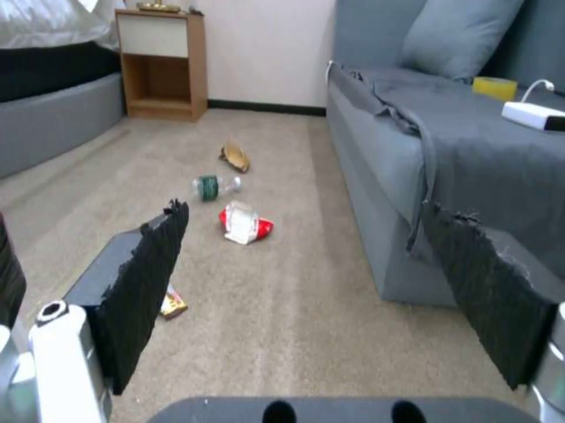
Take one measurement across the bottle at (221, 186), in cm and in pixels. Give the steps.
Real size ≈ 17.7 cm
Opposite edges: (193, 189), (241, 185)
Size in the image = √((241 − 193)² + (189 − 185)²) = 48 px
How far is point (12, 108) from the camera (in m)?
1.026
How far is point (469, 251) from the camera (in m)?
0.098
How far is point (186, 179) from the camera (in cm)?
111.4
